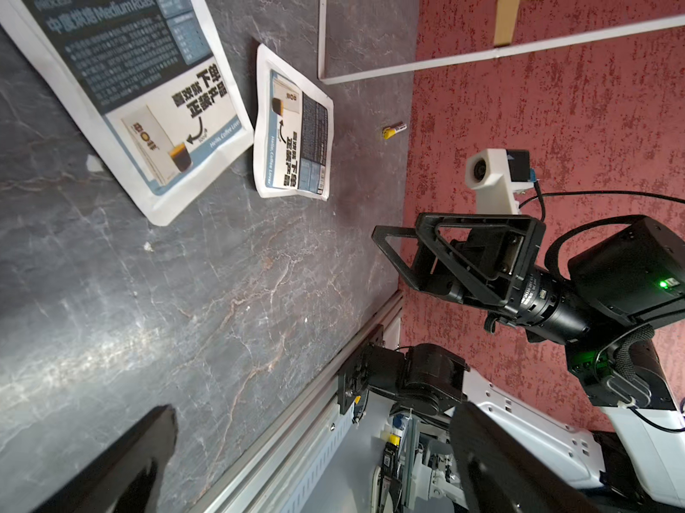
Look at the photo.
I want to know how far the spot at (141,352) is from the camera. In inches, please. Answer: approximately 5.8 in
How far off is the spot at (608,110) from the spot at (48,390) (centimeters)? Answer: approximately 84.7 cm
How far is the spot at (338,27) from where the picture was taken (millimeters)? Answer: approximately 317 mm
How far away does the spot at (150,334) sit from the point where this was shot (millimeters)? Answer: approximately 151 mm
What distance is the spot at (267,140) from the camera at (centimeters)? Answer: approximately 21.2 cm
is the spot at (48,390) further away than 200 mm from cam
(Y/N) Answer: N
